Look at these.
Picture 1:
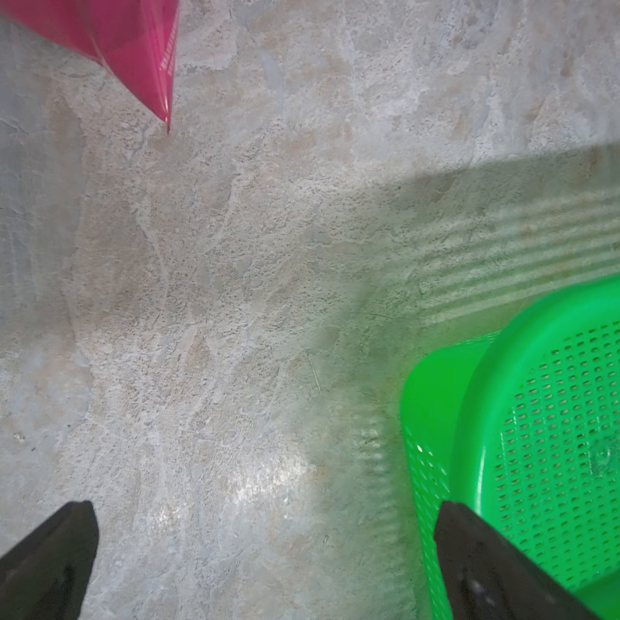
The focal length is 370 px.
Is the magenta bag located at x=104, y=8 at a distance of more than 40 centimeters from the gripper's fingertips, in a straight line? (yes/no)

No

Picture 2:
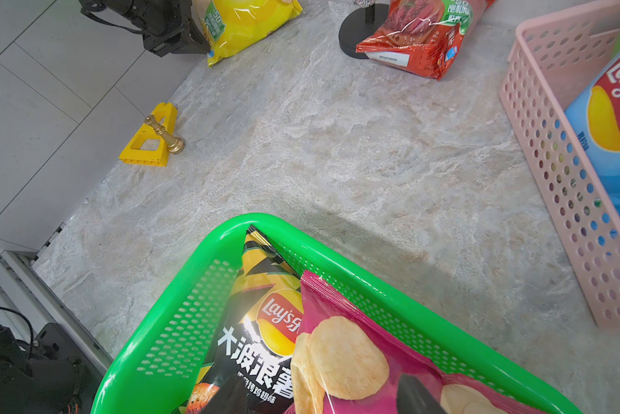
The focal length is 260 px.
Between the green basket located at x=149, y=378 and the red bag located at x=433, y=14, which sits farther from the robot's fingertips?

The red bag

